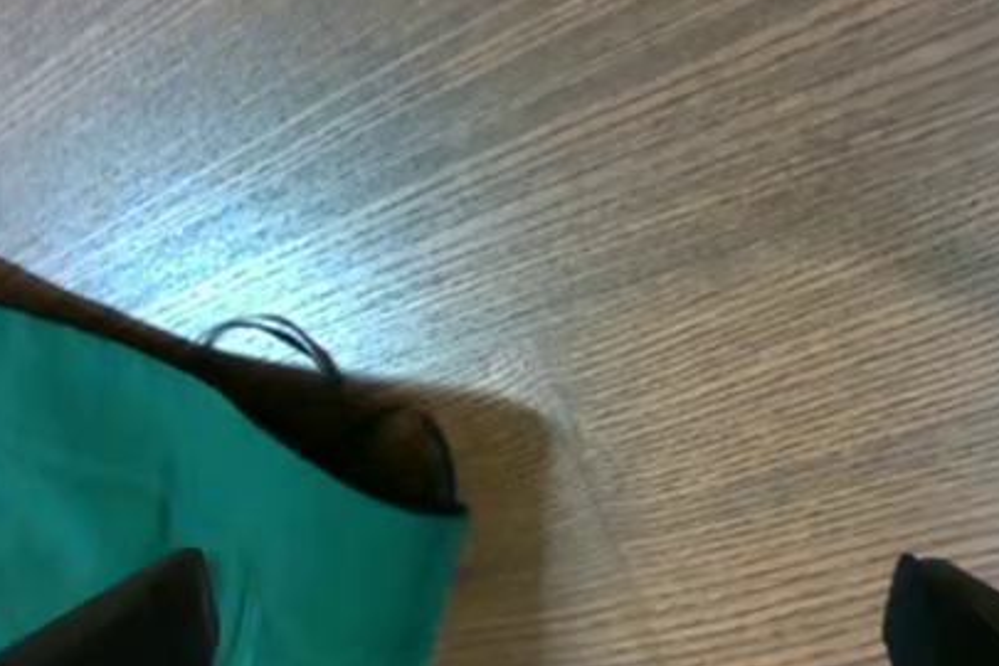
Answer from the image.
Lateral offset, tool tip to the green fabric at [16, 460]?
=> left 0.168 meters
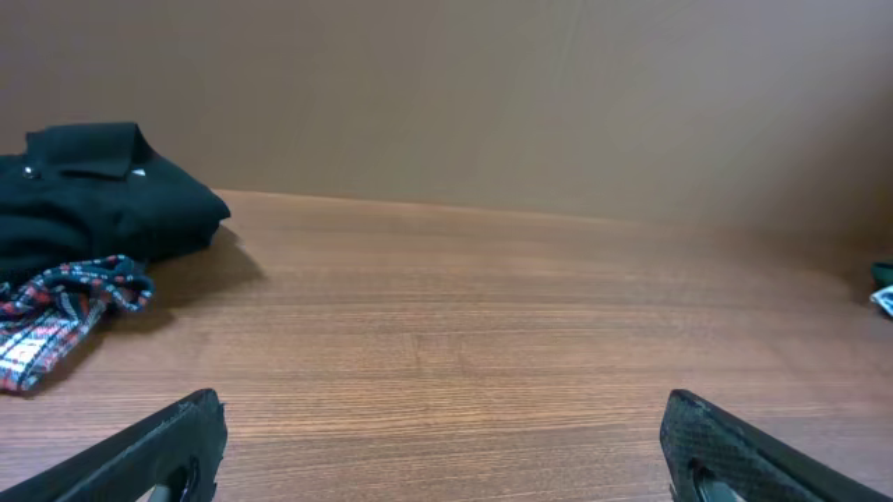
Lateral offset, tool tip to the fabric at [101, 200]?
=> left 0.259 meters
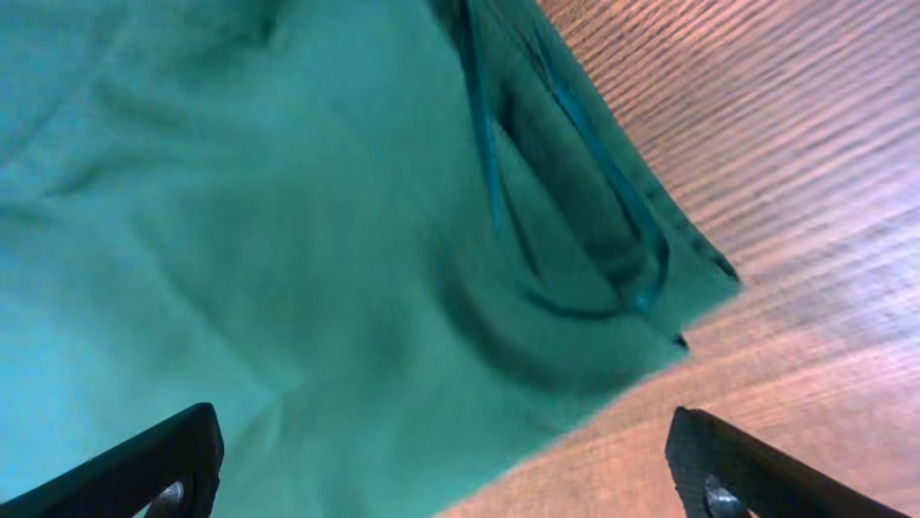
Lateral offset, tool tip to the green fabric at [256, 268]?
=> left 0.069 meters
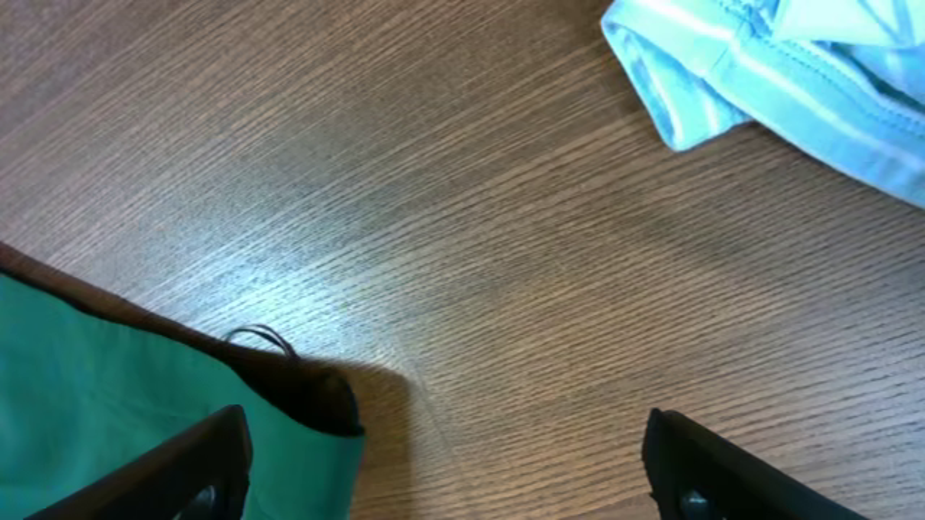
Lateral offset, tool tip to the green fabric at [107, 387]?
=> left 0.192 meters
